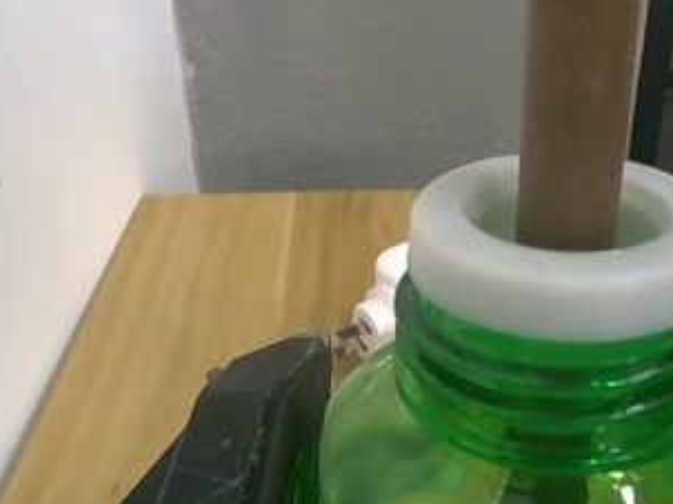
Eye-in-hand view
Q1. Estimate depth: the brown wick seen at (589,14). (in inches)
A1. 2.3

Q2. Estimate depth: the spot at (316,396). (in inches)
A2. 3.2

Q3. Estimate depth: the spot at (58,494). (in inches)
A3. 13.5

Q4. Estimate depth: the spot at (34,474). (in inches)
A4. 14.0

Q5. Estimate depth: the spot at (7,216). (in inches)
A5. 15.7

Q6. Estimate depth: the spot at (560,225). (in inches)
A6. 2.5

